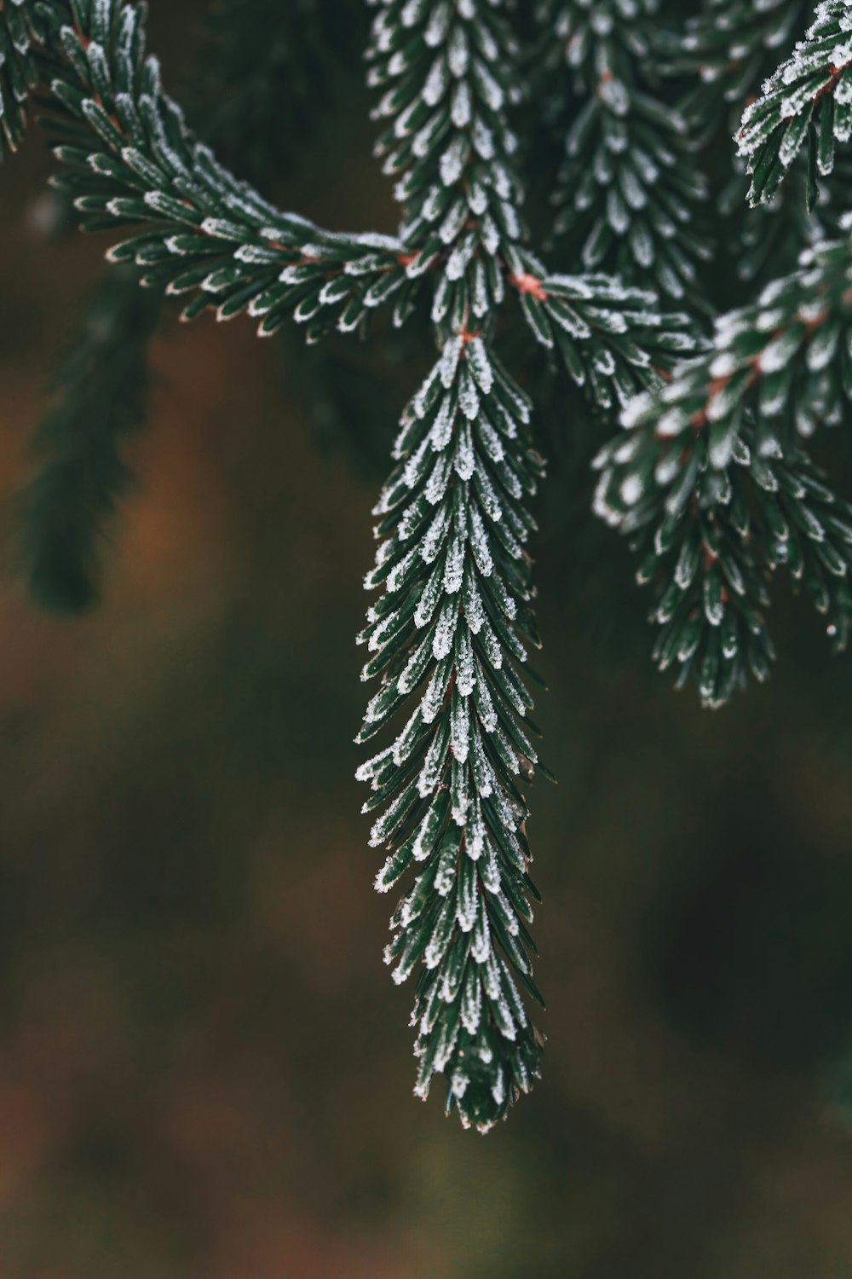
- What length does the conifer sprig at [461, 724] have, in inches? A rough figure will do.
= 4
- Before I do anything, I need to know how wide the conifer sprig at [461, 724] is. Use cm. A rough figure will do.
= 2
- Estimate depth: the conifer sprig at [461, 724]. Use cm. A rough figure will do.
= 15
